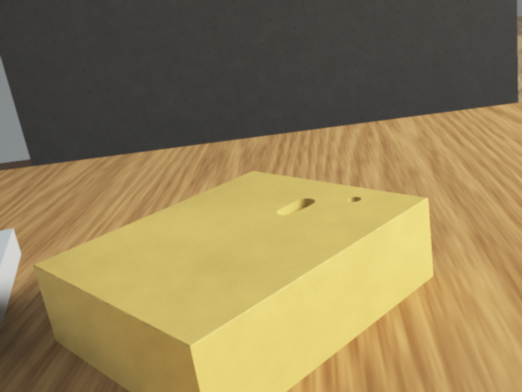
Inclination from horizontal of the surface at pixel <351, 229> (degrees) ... 0
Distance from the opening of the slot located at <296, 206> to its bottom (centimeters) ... 0.5
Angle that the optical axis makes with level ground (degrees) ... 19
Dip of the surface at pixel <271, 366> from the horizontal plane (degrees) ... 90
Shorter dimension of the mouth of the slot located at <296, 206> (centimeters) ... 1.2
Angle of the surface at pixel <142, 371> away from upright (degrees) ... 0
